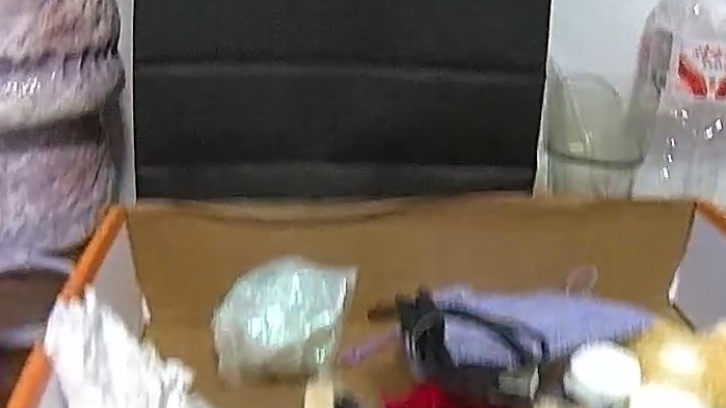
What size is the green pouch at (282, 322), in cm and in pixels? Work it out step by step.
Real size ≈ 5.6 cm
Endpoints: (280, 378), (285, 258)
Size in pixels = √((285 − 280)² + (378 − 258)²) = 120 px
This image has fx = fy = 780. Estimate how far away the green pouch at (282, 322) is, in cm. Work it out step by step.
Distance from the camera = focal length × real size ÷ size in pixels = 780 × 5.6 ÷ 120 = 36.4 cm
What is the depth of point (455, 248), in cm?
42.3
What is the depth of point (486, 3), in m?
0.441
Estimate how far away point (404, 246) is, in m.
0.416
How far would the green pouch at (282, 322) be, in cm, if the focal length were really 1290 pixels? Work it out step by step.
Distance from the camera = focal length × real size ÷ size in pixels = 1290 × 5.6 ÷ 120 = 60.2 cm
